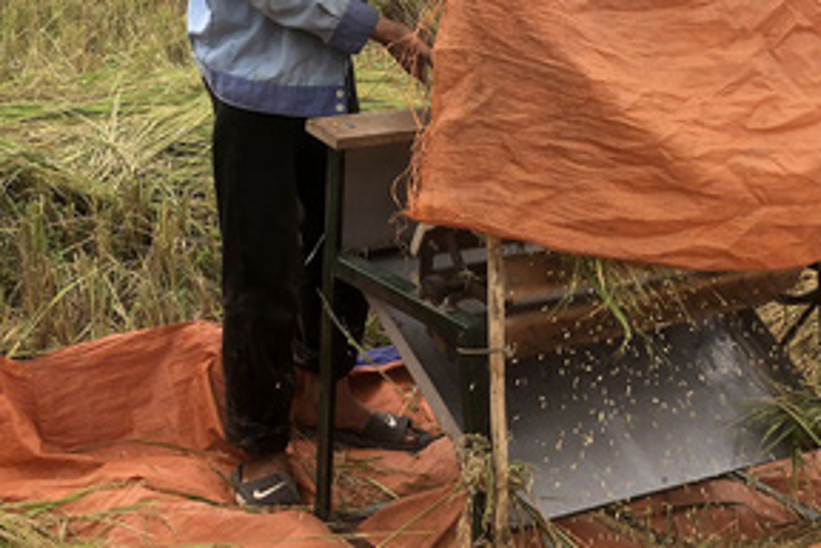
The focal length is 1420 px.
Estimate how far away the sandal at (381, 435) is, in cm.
337.9
